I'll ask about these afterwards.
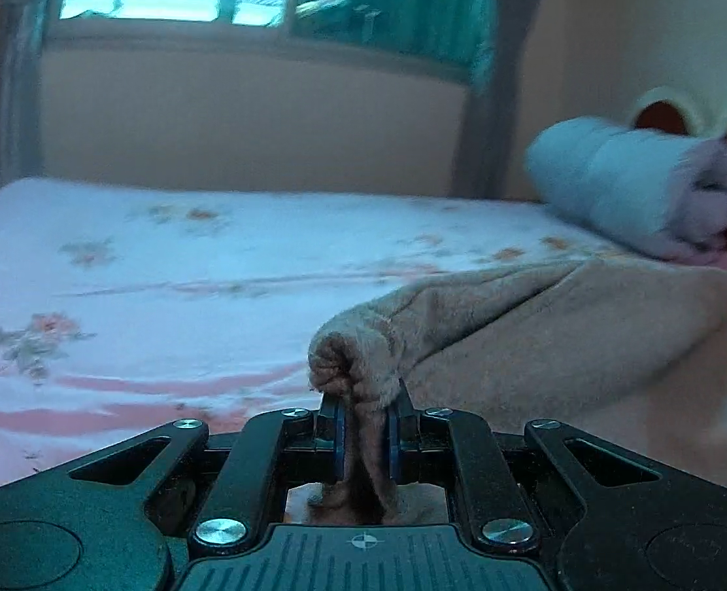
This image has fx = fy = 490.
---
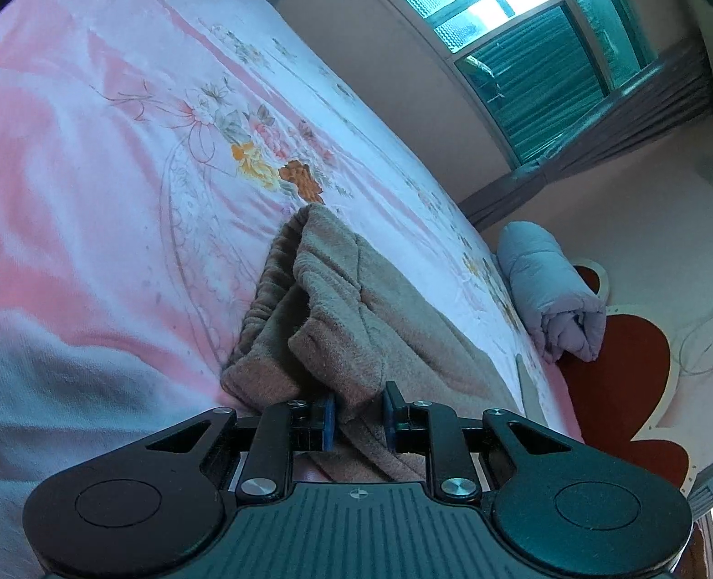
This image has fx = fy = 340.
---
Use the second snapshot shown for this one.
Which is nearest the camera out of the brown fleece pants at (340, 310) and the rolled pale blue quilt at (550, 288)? The brown fleece pants.
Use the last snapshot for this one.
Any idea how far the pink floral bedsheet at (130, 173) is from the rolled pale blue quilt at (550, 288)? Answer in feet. 4.2 ft.
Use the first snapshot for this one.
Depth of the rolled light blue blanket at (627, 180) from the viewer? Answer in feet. 3.4 ft.
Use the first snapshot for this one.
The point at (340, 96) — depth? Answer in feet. 5.1 ft.
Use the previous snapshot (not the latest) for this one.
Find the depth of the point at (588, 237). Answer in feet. 3.6 ft.
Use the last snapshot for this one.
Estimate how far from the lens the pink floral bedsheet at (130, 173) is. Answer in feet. 0.5 ft.
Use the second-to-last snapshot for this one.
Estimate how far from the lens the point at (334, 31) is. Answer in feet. 5.0 ft.
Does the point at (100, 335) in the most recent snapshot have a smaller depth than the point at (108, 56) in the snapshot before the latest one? Yes.
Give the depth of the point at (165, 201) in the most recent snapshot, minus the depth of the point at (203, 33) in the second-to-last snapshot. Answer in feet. -3.7 ft.
